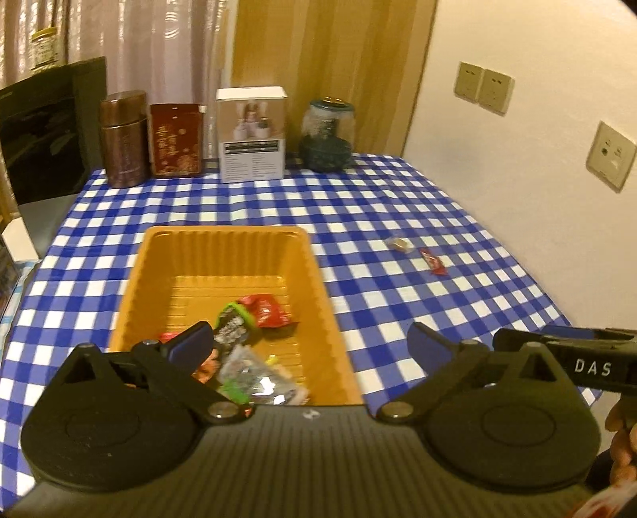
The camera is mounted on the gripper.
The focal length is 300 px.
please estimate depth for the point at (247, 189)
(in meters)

0.578 meters

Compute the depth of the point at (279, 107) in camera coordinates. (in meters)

0.517 meters

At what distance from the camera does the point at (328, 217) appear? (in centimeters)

52.9 centimeters

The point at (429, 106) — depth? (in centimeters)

68.6 centimeters

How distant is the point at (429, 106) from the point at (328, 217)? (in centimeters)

46.5 centimeters

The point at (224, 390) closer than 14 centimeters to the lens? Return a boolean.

false

